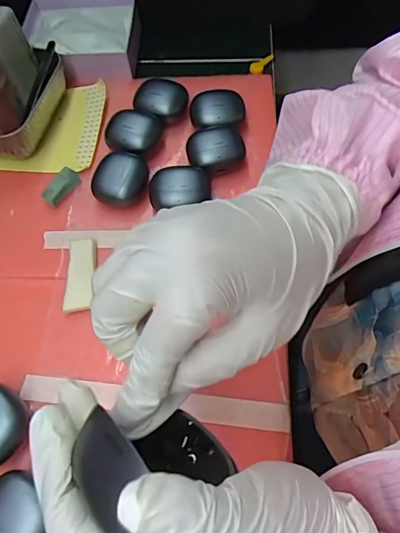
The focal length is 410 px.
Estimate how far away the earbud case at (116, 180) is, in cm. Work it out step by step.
Opposite edges: (91, 180), (148, 180)
Actual span ≈ 5.5 cm
Span in the image = 148 - 91 = 57 px
Depth = focal length · actual span / span in the image = 410 · 5.5 / 57 = 39.6 cm
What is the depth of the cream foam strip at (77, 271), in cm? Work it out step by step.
Opposite edges: (84, 239), (75, 312)
Actual span ≈ 6.5 cm
Span in the image = √((84 - 75)² + (312 - 239)²) = 74 px
Depth = focal length · actual span / span in the image = 410 · 6.5 / 74 = 36.0 cm
